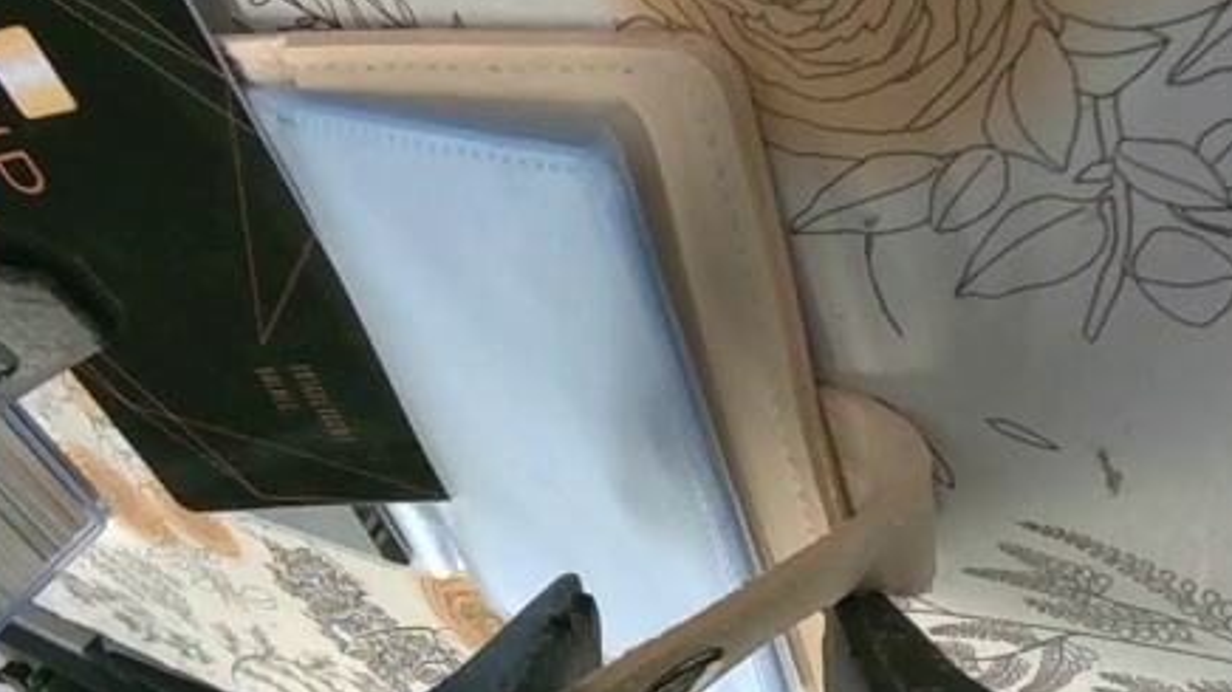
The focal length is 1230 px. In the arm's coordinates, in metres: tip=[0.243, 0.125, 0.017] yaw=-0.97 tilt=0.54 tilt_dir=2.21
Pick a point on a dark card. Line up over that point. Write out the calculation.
Dark card: pixel (43, 88)
Where the gripper would land: (730, 572)
Error right in the image: about -0.095 m
Error up in the image: about 0.040 m
Image right, in the arm's axes = (cos(yaw), sin(yaw)) = (cos(-0.97), sin(-0.97)) = (0.565, -0.825)
Image up, in the arm's axes = (-sin(yaw), cos(yaw)) = (0.825, 0.565)
Move = error right * image right + error up * image up = -0.095 * (0.565, -0.825) + 0.040 * (0.825, 0.565) = (-0.021, 0.101) m
Goal = tip + move = (0.243, 0.125) + (-0.021, 0.101) = (0.222, 0.226) m
Distance to move = sqrt((-0.021)^2 + 0.101^2) = 0.103 m
Lined up before moving (within 0.02 m)? 0.103 >= 0.02, so no
